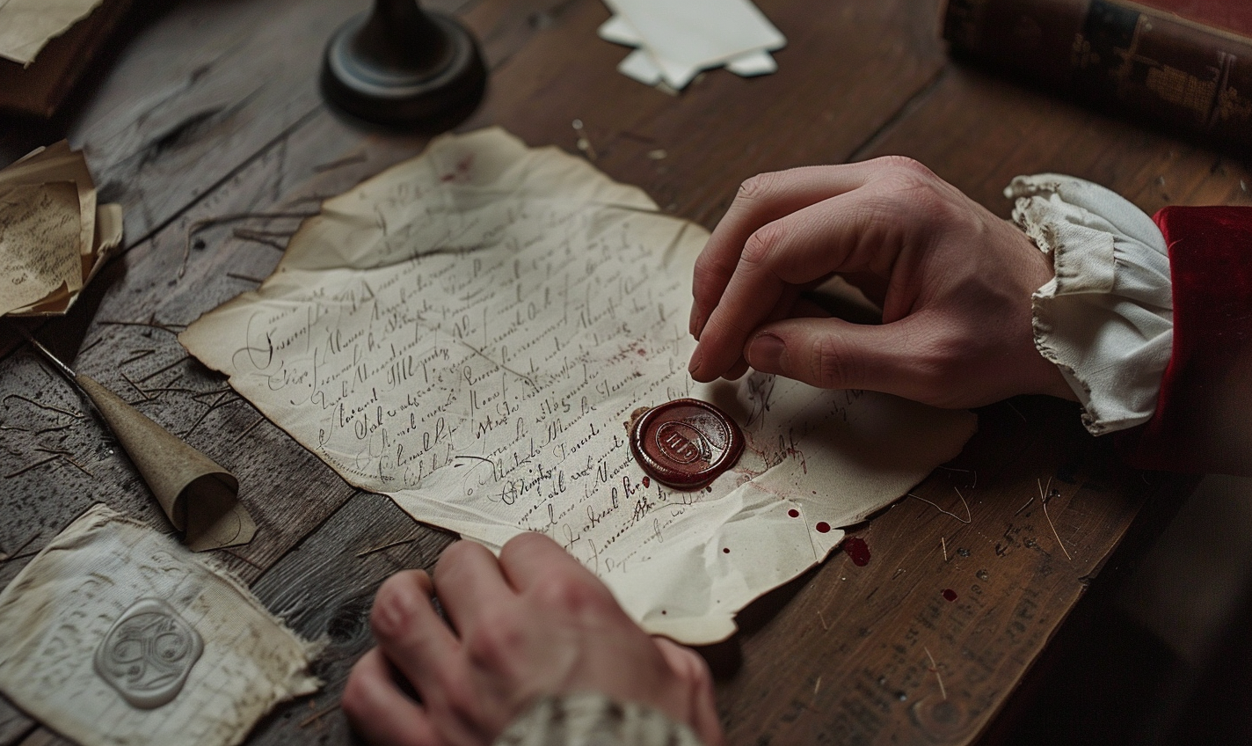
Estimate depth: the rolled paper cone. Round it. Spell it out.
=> Forty-three centimetres.
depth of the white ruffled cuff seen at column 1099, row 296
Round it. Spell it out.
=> Forty-five centimetres.
